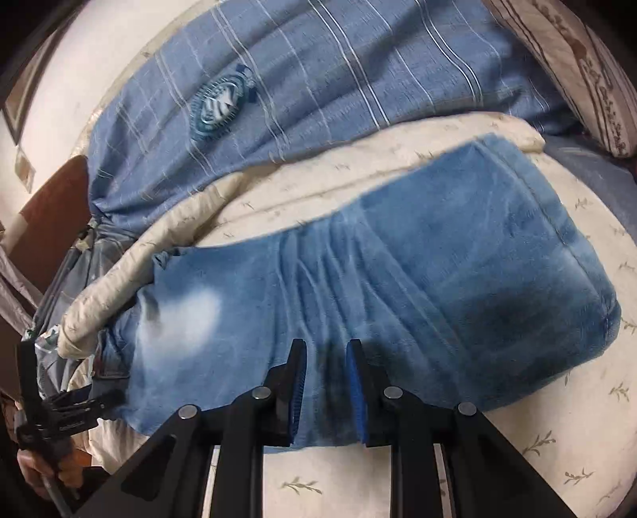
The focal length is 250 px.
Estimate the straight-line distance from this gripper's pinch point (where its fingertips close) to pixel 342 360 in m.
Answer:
0.019

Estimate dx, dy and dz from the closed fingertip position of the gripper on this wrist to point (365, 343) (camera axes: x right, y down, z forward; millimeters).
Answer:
(24, 1, 9)

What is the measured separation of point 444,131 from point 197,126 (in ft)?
1.321

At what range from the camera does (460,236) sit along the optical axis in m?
0.123

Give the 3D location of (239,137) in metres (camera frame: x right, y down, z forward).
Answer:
(-0.145, -0.248, 0.356)

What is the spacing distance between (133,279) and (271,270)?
0.784 ft

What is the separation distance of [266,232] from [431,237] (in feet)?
0.654

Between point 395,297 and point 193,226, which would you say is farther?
point 193,226

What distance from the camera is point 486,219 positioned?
4.38 inches

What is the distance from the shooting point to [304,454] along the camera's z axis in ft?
0.420

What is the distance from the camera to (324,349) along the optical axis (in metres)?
0.147

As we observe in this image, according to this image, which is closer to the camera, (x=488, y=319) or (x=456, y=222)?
(x=488, y=319)

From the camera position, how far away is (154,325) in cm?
22.2

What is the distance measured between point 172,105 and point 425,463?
0.598 m

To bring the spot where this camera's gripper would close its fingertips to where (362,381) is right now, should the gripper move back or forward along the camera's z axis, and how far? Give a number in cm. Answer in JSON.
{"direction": "back", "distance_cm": 4.5}

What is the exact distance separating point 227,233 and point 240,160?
0.452ft

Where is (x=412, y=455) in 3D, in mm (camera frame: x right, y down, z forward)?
(24, 47, 49)

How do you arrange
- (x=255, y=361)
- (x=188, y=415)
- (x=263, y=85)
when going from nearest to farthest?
1. (x=188, y=415)
2. (x=255, y=361)
3. (x=263, y=85)

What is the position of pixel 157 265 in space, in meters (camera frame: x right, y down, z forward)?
(-0.223, -0.018, 0.273)

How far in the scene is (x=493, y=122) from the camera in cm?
20.1

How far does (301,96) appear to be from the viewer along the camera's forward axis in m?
0.302

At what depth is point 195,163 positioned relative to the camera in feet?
1.233

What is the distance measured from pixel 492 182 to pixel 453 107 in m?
0.243

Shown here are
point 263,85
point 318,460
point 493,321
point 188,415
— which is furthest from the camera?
point 263,85

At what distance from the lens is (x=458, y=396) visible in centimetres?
10.1

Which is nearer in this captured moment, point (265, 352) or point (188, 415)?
point (188, 415)

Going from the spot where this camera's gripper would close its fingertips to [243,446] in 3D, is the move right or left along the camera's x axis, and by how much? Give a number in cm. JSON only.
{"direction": "left", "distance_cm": 2.3}
